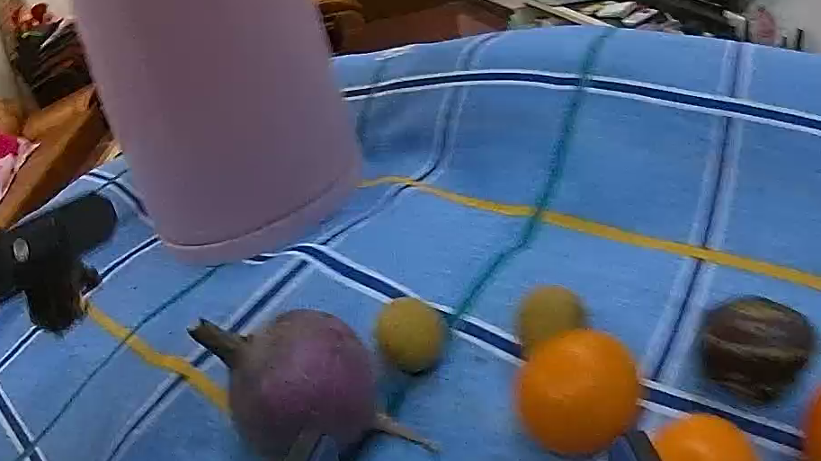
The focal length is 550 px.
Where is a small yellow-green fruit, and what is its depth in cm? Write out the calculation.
Pixel: (410, 334)
Opposite edges: (376, 319), (442, 349)
Span in the image = sqrt((442 - 376)**2 + (349 - 319)**2) = 72 px
True span ~ 2.6 cm
Distance from the camera = focal length * true span / span in the image = 550 * 2.6 / 72 = 19.9 cm
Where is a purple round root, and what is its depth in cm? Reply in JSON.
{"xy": [302, 381], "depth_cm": 15.1}
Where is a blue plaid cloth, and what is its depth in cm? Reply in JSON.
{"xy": [734, 183], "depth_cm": 22.8}
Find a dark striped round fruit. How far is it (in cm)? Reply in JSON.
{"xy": [758, 350], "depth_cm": 15.2}
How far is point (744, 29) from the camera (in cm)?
122.2
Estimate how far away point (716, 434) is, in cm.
12.9
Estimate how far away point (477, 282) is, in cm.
22.3
